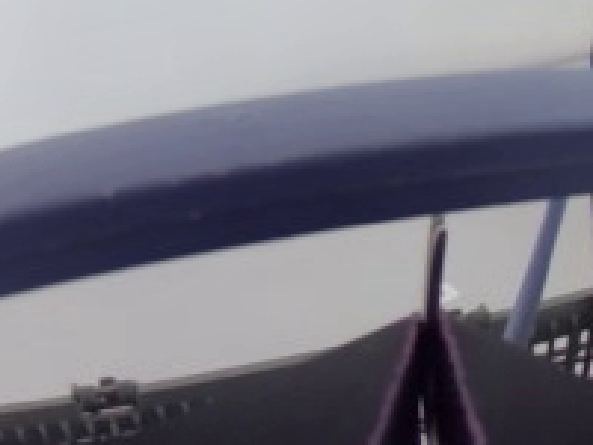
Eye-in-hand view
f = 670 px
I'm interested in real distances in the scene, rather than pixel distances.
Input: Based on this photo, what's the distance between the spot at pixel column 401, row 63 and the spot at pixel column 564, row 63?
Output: 21.8 centimetres
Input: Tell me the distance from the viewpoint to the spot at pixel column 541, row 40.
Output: 67.9 centimetres
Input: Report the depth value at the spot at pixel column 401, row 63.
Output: 62.9 centimetres
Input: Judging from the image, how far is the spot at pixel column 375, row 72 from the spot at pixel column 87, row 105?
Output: 26.8 centimetres
